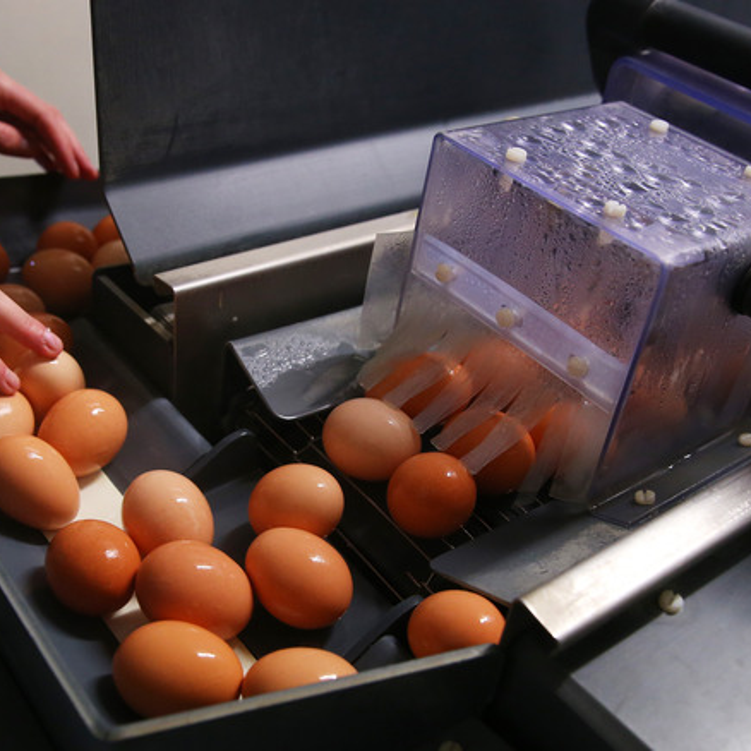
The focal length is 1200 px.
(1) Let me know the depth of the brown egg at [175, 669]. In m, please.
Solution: 0.491 m
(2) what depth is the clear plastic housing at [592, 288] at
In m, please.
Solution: 0.553 m
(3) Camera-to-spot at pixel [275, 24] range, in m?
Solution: 0.709 m
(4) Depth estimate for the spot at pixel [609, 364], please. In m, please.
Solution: 0.556 m
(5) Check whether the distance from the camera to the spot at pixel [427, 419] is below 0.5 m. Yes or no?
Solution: no
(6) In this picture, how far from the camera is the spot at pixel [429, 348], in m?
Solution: 0.638 m
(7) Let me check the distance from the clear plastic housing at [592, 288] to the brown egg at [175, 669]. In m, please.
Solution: 0.250 m
